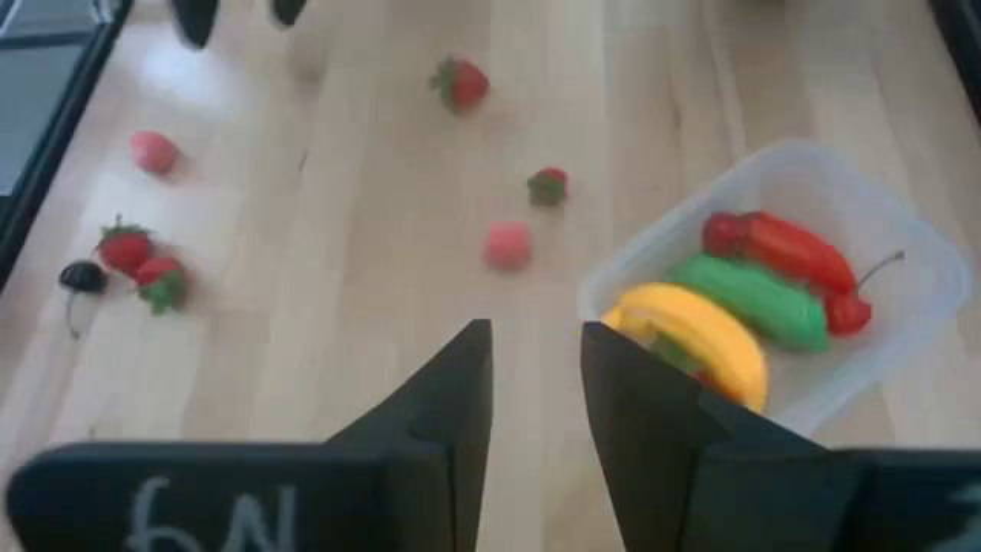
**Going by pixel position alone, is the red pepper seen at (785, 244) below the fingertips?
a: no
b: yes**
a

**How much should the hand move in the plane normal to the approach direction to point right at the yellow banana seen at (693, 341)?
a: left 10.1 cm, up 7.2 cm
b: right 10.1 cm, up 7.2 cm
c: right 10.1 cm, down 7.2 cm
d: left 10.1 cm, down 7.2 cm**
c

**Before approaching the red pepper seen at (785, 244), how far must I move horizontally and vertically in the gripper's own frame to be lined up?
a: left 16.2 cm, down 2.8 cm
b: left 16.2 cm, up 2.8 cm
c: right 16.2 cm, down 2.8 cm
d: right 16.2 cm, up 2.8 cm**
c

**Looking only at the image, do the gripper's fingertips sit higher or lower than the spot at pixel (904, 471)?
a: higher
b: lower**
a

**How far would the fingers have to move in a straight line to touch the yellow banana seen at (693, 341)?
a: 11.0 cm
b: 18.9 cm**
b

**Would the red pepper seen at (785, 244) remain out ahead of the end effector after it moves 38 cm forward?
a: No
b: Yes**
a

